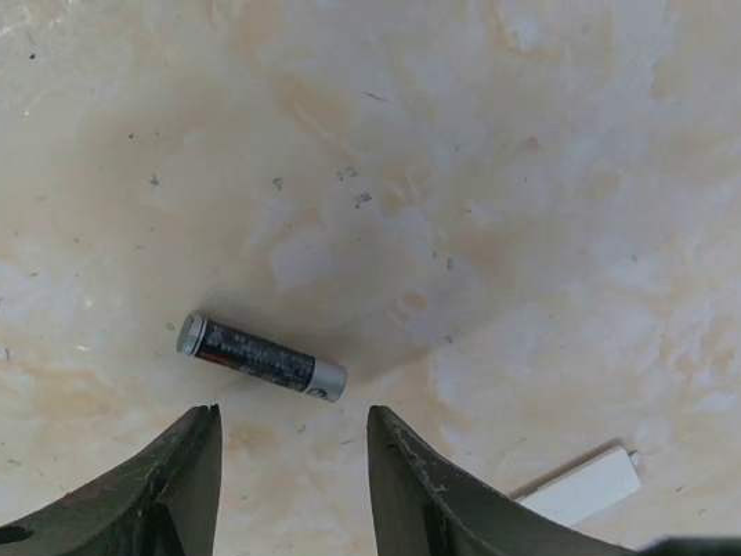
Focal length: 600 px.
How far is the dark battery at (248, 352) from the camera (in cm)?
15.1
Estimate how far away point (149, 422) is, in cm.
16.0
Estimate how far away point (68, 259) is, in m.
0.13
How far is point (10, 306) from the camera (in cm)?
13.6
